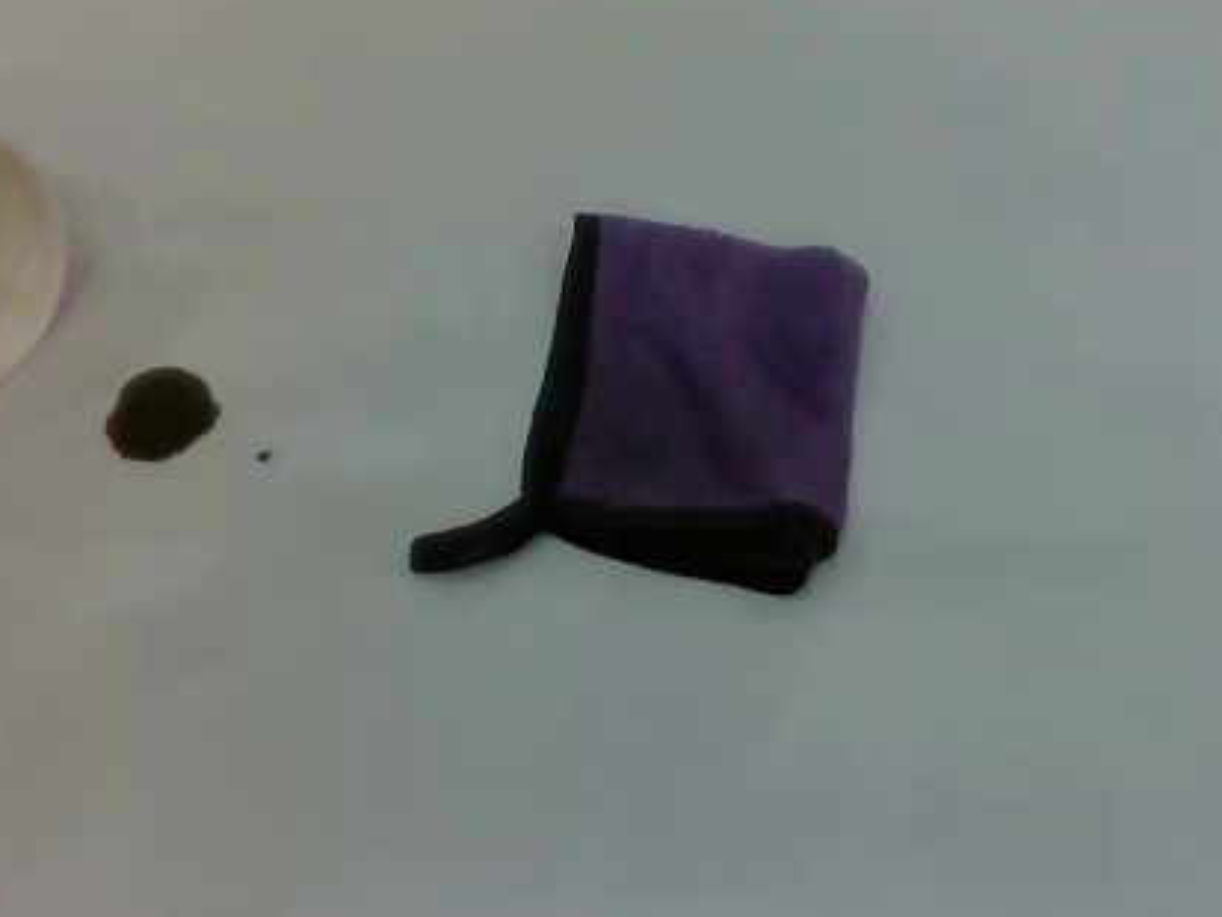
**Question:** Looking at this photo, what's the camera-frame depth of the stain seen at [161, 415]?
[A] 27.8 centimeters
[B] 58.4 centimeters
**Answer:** B

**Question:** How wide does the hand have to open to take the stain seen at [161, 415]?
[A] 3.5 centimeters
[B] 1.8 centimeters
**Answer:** A

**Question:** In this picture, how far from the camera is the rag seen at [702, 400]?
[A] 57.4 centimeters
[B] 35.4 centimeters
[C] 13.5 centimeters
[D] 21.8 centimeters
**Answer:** A

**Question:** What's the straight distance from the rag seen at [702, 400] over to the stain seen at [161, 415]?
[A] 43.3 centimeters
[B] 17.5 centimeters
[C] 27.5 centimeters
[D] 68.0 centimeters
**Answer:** B

